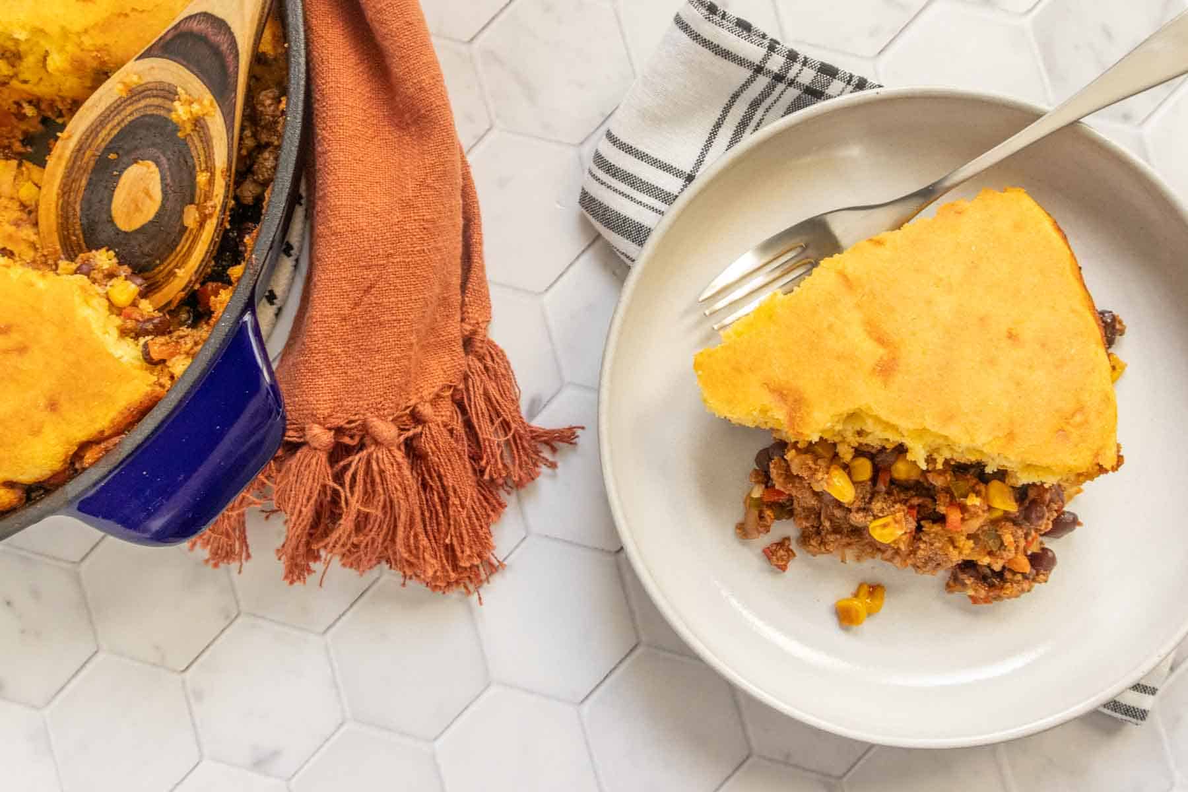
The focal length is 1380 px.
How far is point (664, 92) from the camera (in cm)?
56.3
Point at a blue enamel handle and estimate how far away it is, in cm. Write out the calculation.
Location: (196, 451)
Endpoints: (120, 537), (270, 366)
Size in pixels = √((270 − 120)² + (537 − 366)²) = 227 px
Physical size ≈ 7.9 cm
Depth = focal length × physical size / size in pixels = 1380 × 7.9 / 227 = 48.0 cm
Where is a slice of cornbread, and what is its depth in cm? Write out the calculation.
Location: (932, 349)
Endpoints: (694, 360), (1104, 346)
Size in pixels = √((1104 − 694)² + (360 − 346)²) = 410 px
Physical size ≈ 15.0 cm
Depth = focal length × physical size / size in pixels = 1380 × 15.0 / 410 = 50.5 cm
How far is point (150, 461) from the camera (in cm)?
47.5
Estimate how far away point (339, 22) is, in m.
0.532
